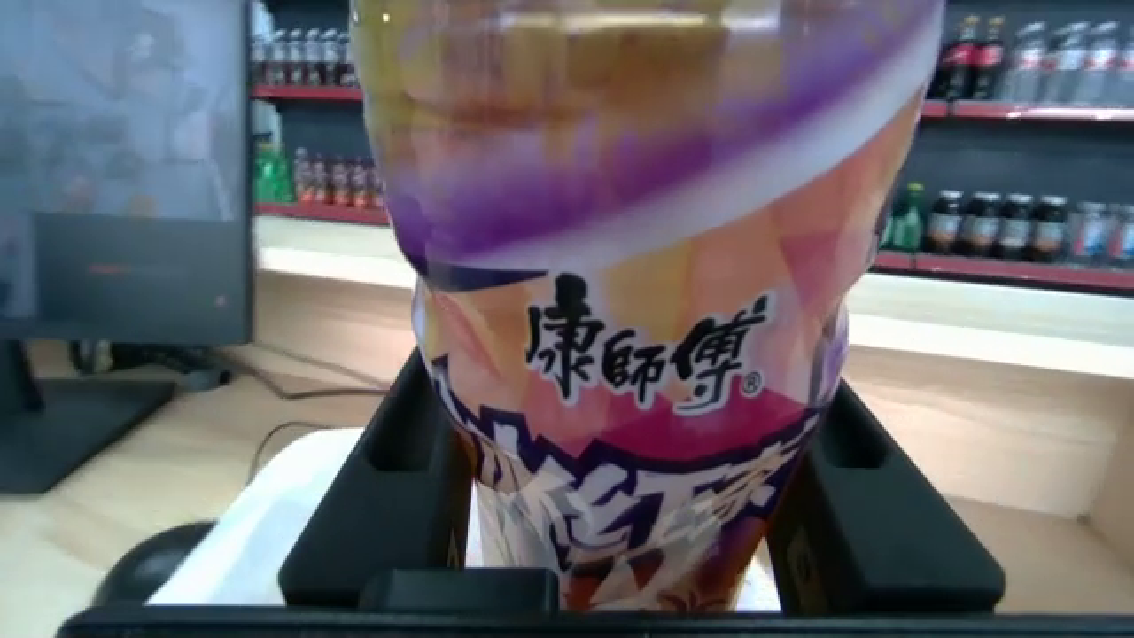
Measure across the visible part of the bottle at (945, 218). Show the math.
Physical size: about 19.2 cm
Endpoints: (940, 252), (950, 191)
Size in pixels = sqrt((950 - 940)^2 + (252 - 191)^2) = 62 px
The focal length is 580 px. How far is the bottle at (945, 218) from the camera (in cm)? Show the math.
Depth = focal length * physical size / size in pixels = 580 * 19.2 / 62 = 179.6 cm
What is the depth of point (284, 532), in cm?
27.7
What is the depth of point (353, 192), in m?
1.929
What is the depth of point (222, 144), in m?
0.469
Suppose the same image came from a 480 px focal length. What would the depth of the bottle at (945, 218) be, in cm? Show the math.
Depth = focal length * physical size / size in pixels = 480 * 19.2 / 62 = 148.6 cm
